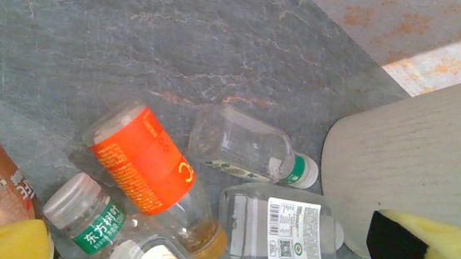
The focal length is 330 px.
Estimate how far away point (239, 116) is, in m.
0.326
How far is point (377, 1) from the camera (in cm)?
54.2
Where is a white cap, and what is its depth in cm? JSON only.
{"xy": [75, 197], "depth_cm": 22.8}
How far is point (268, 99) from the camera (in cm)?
44.2
